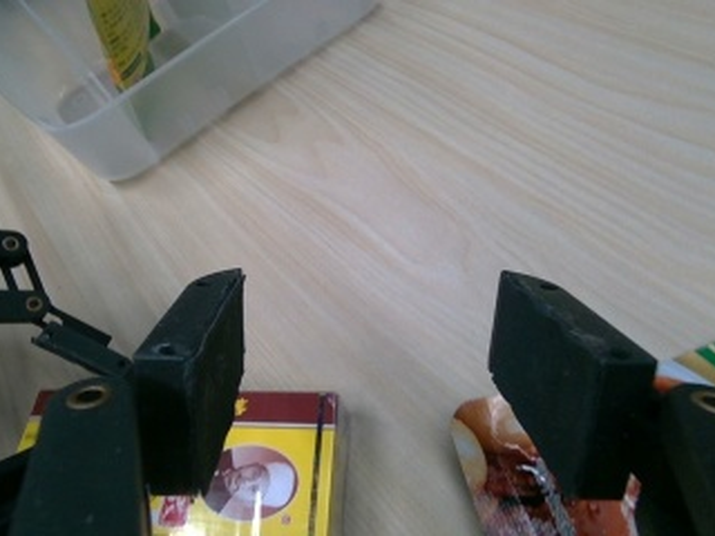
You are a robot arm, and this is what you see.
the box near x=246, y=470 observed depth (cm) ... 15.3
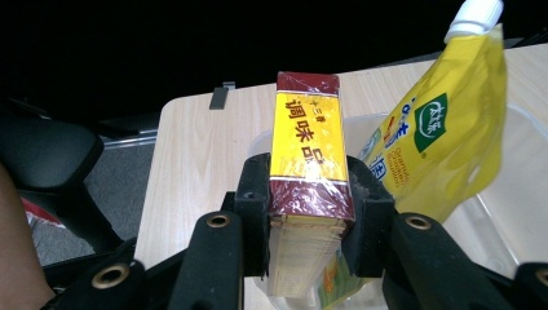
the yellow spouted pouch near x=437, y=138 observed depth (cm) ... 14.1
